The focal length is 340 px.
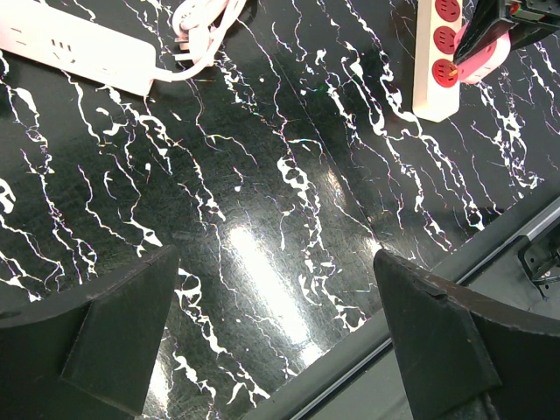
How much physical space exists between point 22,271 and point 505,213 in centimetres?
54.9

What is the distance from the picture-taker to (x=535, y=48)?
0.501 meters

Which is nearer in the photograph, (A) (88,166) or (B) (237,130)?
(A) (88,166)

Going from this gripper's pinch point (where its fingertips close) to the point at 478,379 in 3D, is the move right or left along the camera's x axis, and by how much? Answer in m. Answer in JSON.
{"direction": "right", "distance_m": 0.044}

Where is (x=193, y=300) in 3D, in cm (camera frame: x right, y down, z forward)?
(-8.5, 8.5, 33.0)

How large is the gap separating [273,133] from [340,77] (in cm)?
11.3

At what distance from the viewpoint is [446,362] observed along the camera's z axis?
0.086 metres

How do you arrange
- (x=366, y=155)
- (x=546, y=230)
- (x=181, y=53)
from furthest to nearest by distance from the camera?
(x=546, y=230), (x=366, y=155), (x=181, y=53)

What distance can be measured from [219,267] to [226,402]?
13.0 centimetres

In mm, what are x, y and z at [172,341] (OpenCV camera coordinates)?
(-102, 121, 320)

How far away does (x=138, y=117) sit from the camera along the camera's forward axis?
0.336m

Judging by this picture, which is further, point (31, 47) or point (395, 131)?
point (395, 131)

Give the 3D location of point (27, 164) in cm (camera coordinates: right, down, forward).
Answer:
(-22.9, -4.4, 30.5)

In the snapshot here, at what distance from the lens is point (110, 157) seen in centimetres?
32.5

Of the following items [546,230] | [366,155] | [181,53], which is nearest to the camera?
[181,53]

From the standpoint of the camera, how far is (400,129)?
16.47 inches

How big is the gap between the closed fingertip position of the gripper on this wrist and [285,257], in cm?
21.3

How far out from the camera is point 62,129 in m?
0.316

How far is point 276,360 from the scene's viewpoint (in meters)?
0.344

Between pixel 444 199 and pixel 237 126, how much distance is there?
0.879 feet

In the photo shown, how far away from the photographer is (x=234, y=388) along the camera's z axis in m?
0.330

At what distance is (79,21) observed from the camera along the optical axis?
289 millimetres

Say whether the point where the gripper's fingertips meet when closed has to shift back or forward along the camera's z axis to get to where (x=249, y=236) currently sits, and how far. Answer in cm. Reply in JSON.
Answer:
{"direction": "forward", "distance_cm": 20.3}

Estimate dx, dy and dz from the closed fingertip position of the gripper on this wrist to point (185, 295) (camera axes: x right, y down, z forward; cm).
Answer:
(-9.0, 6.0, 17.9)

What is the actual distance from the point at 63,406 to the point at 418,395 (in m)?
0.096

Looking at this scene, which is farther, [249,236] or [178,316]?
[249,236]

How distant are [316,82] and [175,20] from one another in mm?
162
